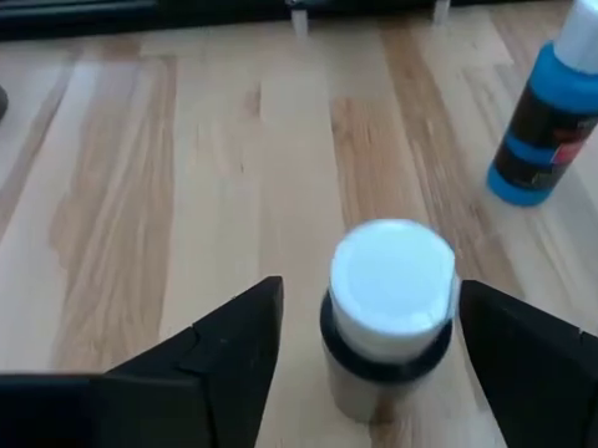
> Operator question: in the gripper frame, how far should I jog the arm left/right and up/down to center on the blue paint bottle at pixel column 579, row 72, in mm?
right 81 millimetres / up 56 millimetres
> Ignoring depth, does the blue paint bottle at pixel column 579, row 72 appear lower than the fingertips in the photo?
no
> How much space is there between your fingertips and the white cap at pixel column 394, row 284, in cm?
2.7 centimetres
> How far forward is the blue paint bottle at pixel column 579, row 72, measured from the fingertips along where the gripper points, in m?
0.067 metres
